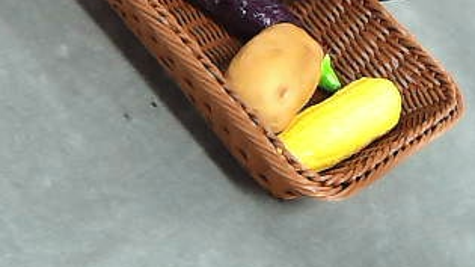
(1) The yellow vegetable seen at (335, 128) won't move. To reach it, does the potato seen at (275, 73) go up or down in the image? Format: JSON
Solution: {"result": "down"}
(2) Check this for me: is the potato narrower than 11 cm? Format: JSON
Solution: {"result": true}
